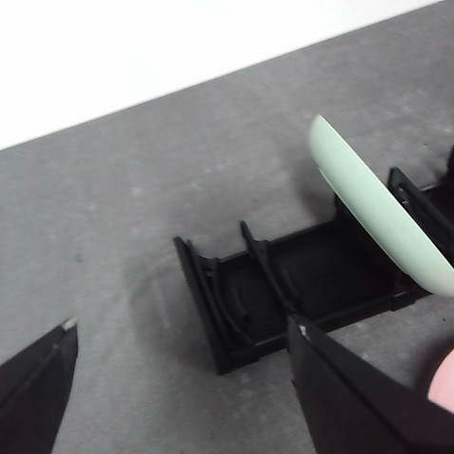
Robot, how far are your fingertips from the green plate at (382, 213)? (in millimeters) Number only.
234

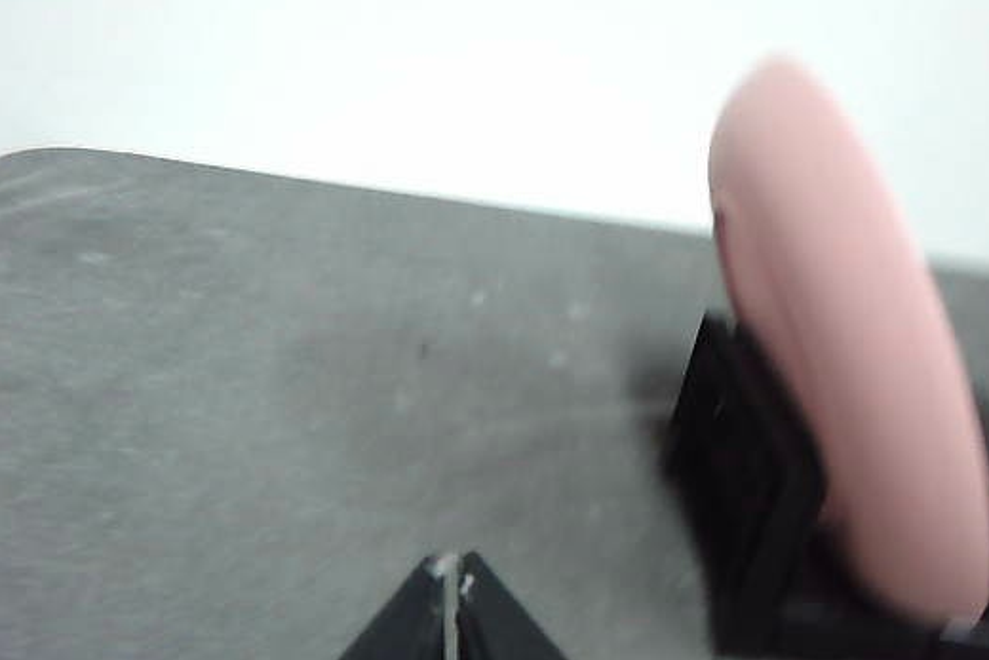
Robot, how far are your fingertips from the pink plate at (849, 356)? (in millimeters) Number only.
156

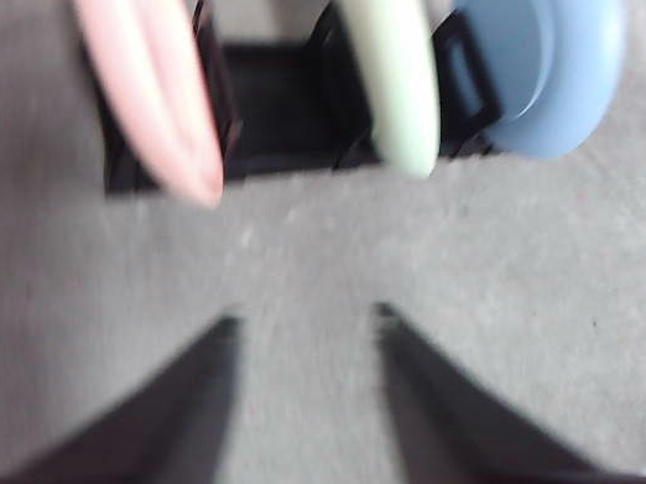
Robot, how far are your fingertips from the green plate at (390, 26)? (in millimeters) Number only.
236

